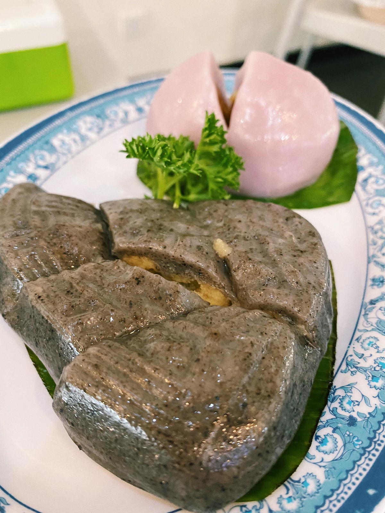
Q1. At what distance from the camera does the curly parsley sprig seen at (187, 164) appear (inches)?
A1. 7 inches.

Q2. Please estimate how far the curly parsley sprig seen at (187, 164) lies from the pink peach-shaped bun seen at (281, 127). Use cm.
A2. 4 centimetres.

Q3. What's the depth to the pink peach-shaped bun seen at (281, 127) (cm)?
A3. 19 centimetres.

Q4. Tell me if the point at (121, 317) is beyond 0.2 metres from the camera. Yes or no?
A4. No.

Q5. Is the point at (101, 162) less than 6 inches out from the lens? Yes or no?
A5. No.

